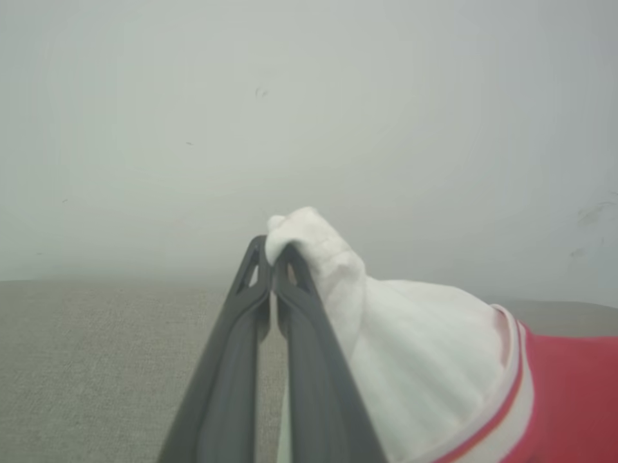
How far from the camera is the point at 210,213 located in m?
0.542

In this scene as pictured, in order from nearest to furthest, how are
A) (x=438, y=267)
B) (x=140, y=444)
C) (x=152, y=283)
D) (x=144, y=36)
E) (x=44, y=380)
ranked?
(x=140, y=444) < (x=44, y=380) < (x=144, y=36) < (x=152, y=283) < (x=438, y=267)

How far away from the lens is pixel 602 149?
0.613 metres

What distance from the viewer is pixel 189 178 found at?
511 millimetres

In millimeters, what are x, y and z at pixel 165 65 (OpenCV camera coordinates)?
(-210, -244, 436)

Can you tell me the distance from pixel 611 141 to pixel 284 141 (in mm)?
632

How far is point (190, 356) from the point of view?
322 millimetres

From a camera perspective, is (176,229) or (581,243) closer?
(176,229)

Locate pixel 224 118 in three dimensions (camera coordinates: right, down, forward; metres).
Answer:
(-0.133, -0.178, 0.479)

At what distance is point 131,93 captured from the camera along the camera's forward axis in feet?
1.456

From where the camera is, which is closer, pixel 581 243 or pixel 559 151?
pixel 559 151

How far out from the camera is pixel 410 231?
2.031 ft

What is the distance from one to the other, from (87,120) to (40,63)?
0.095 meters

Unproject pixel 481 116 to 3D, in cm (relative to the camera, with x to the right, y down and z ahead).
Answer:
(29.5, -19.8, 54.5)

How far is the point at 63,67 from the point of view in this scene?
41.4 cm

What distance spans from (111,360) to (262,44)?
44.9cm

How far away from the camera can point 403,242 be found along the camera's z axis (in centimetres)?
62.8

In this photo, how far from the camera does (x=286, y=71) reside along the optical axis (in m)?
0.467

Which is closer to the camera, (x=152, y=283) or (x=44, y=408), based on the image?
(x=44, y=408)

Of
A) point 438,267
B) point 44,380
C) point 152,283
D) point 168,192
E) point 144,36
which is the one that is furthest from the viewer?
point 438,267

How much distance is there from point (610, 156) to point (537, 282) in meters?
0.293

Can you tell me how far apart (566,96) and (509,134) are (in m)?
0.118

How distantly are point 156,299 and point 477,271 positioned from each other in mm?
626
